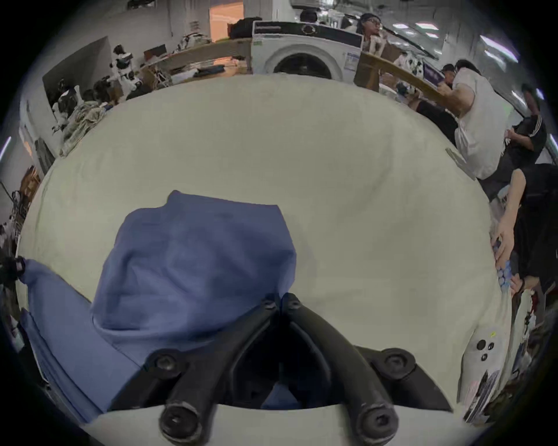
Could you tell me how far apart pixel (293, 101) and pixel (258, 156) really are?
Answer:
About 198 millimetres apart.
At what distance from the camera does pixel (313, 128) appear?
Answer:
It's roughly 214 millimetres from the lens.
How far is pixel (208, 182) located from pixel (368, 128)?
Answer:
About 280 millimetres.
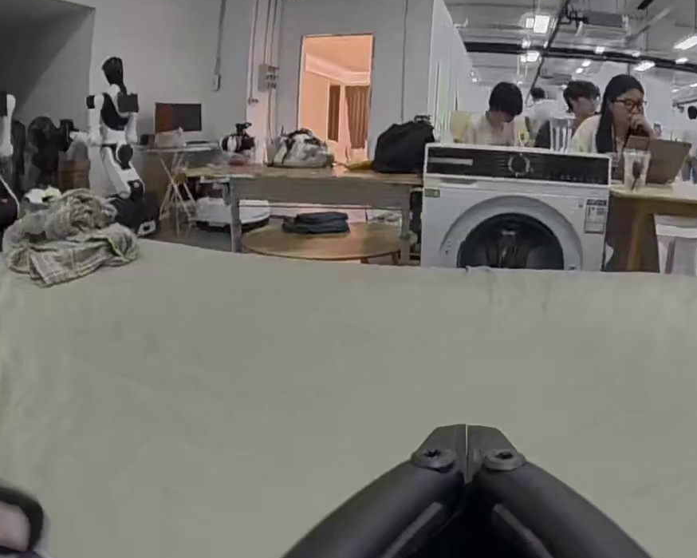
Could you tell me how far apart pixel (306, 329) and pixel (597, 151) really are?
Answer:
About 1724 millimetres apart.
At what distance from the camera does pixel (281, 193) appear?
Answer:
It's roughly 1720 millimetres from the lens.
How far is pixel (281, 193) located from pixel (652, 328)?
Answer:
About 1392 millimetres.
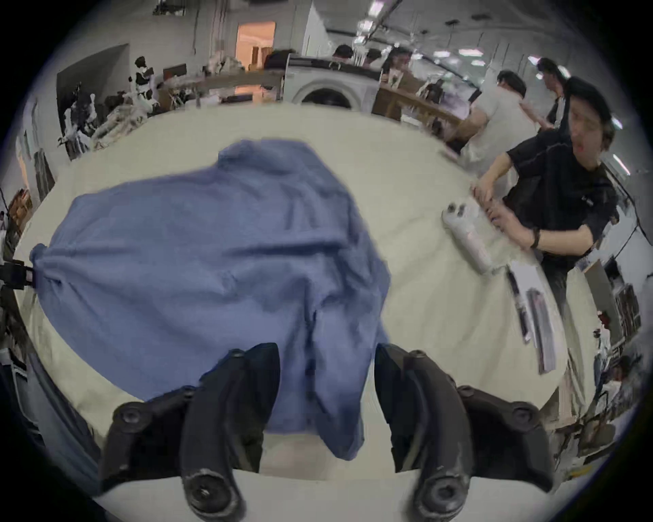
Could you tell me how far apart pixel (180, 132) and pixel (431, 323) really are?
Answer:
About 746 millimetres apart.
At what distance from the camera does pixel (335, 211) appear?
Answer:
It's roughly 227 millimetres from the lens.
How far is pixel (207, 255) located from pixel (470, 247)?
Answer:
About 335 millimetres.
